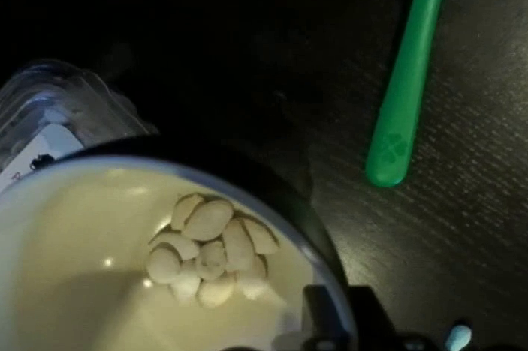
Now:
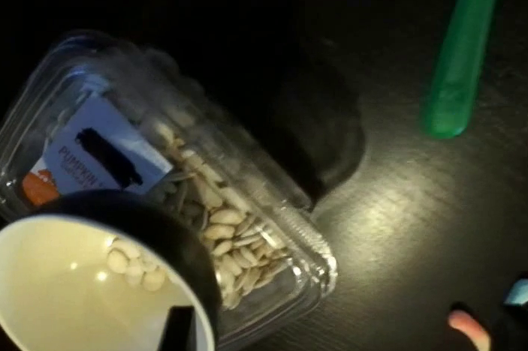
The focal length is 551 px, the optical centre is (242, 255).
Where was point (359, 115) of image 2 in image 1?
[308, 164]
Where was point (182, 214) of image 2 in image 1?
moved
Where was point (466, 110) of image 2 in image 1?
[405, 162]
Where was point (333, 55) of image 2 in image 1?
[284, 106]
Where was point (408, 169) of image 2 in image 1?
[351, 218]
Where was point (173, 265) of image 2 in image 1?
moved
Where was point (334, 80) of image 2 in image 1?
[285, 129]
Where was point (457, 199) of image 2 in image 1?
[396, 247]
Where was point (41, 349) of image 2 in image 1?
moved
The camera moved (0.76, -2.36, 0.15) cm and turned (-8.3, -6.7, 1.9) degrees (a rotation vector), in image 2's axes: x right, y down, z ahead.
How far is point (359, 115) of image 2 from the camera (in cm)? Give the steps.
In image 1: (308, 164)
Lens distortion: small
With the camera's turn undone = (308, 164) rotated by (8.3, 6.7, -1.9) degrees = (374, 73)
Disparity in y = 73 - 115 = -42 px
Pixels from centre = 73 - 255 = -182 px
Depth = (focal length × move down - pixels from centre × move ahead) / disparity = (551 × (-2.36) - (-182) × 0.15) / (-42) = (-1300.36 - (-27.3)) / (-42) = -1273.06 / (-42) = 30.3 cm
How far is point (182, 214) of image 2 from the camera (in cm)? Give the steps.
In image 1: it moved, so can't triangulate
Depth by eye ≈ 30.5 cm
